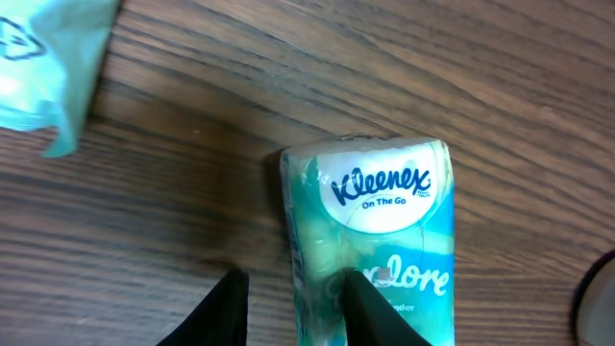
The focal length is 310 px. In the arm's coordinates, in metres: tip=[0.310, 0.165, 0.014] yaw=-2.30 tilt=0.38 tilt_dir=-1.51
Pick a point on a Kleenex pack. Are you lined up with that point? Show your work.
Kleenex pack: at (368, 186)
Going straight down, the gripper lands at: (304, 285)
Offset right in the picture ≈ 0.016 m
Offset up in the picture ≈ 0.032 m
Picture right, in the arm's axes = (cos(yaw), sin(yaw)) = (cos(-2.30), sin(-2.30)) = (-0.666, -0.746)
Picture up, in the arm's axes = (-sin(yaw), cos(yaw)) = (0.746, -0.666)
Move = offset right · picture right + offset up · picture up = 0.016 · (-0.666, -0.746) + 0.032 · (0.746, -0.666) = (0.013, -0.033) m
Goal = tip + move = (0.310, 0.165) + (0.013, -0.033) = (0.323, 0.132) m
Distance to move = √(0.013² + (-0.033)²) = 0.035 m
Lined up (within 0.02 m)? 0.035 ≥ 0.02, so no
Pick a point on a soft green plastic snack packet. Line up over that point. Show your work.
Soft green plastic snack packet: at (54, 30)
Going straight down, the gripper lands at: (304, 285)
Offset right in the picture ≈ -0.058 m
Offset up in the picture ≈ 0.070 m
Picture right, in the arm's axes = (cos(yaw), sin(yaw)) = (cos(-2.30), sin(-2.30)) = (-0.666, -0.746)
Picture up, in the arm's axes = (-sin(yaw), cos(yaw)) = (0.746, -0.666)
Move = offset right · picture right + offset up · picture up = -0.058 · (-0.666, -0.746) + 0.070 · (0.746, -0.666) = (0.091, -0.003) m
Goal = tip + move = (0.310, 0.165) + (0.091, -0.003) = (0.401, 0.162) m
Distance to move = √(0.091² + (-0.003)²) = 0.091 m
Lined up to begin with (within 0.02 m)? 0.091 ≥ 0.02, so no
